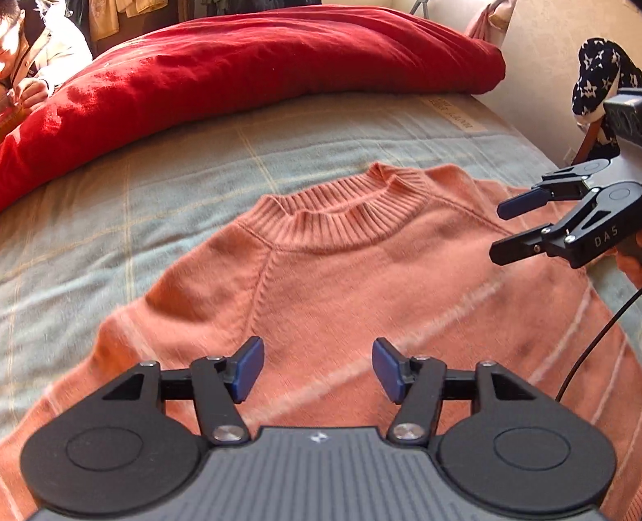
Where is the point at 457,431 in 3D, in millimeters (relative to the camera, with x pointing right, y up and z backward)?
(29, -36, -53)

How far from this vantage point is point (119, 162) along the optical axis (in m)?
0.31

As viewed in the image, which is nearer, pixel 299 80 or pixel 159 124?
pixel 159 124

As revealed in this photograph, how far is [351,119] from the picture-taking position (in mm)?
405

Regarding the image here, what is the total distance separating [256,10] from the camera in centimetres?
78.4

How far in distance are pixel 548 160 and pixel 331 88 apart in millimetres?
449

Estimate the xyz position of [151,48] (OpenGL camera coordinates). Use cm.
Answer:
(-27.1, 34.5, -34.7)

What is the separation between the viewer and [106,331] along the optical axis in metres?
0.17

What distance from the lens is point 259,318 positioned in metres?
0.20

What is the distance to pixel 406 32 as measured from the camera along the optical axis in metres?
0.46

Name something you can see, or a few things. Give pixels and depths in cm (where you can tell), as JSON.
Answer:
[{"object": "salmon-pink knitted sweater", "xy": [322, 281], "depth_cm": 22.5}, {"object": "pale blue checked sheet", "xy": [116, 208], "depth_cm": 26.6}, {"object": "black cable", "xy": [599, 338]}, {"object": "star-patterned dark cloth", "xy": [600, 77]}, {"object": "thick red quilt", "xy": [239, 64], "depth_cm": 33.7}]

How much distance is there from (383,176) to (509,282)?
0.547 ft

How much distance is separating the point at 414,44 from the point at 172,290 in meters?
0.58

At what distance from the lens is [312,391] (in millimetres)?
175

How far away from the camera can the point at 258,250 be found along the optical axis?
0.773 ft

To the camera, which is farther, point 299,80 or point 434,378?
point 299,80

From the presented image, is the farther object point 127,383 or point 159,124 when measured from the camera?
point 159,124

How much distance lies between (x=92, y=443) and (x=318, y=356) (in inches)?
6.21
